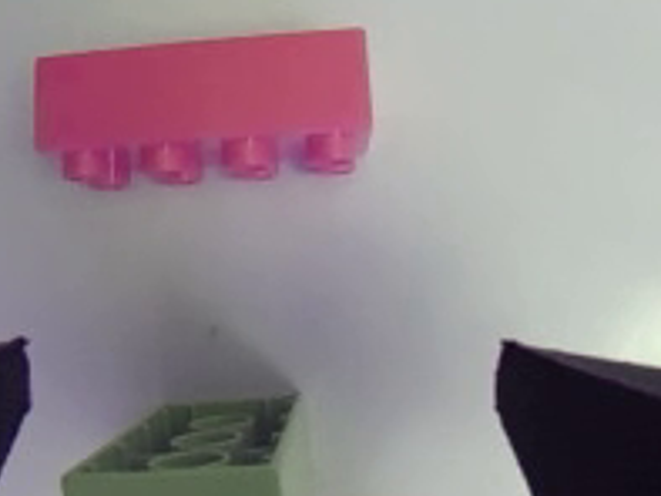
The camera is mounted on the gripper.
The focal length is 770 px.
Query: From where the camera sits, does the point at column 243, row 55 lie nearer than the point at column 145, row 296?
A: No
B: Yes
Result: B
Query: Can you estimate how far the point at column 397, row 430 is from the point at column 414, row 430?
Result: 0.4 cm
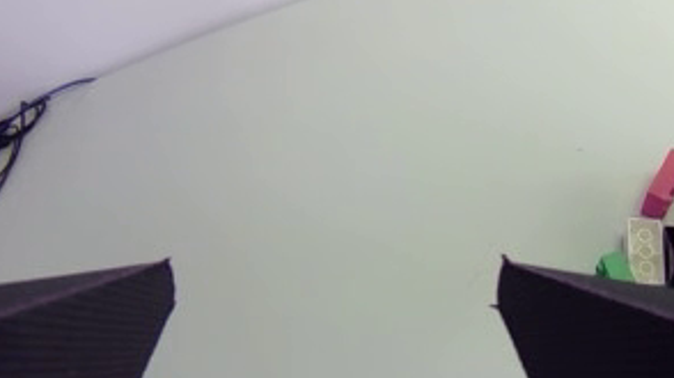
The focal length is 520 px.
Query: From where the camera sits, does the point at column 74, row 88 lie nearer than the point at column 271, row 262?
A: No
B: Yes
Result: A
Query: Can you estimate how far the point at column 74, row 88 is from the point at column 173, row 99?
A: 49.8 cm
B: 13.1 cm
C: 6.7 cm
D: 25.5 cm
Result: D
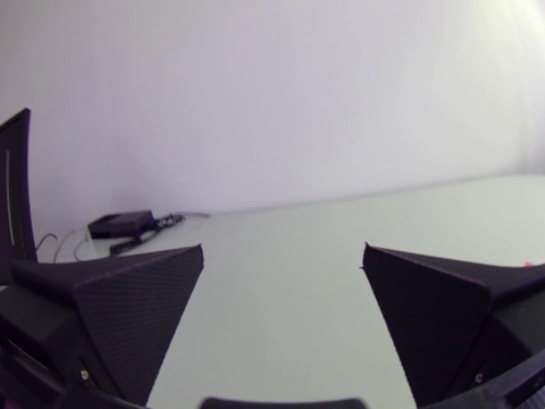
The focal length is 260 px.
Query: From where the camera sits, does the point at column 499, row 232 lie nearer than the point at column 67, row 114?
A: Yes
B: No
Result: A
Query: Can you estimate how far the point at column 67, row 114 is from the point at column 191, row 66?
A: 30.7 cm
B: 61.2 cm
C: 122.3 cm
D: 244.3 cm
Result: B
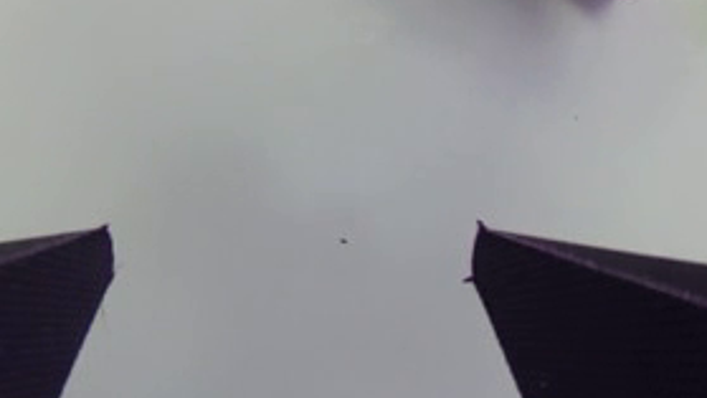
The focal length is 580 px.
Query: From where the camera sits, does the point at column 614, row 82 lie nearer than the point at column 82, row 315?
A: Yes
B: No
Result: B
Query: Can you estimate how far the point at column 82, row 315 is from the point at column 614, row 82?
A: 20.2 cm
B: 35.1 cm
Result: A
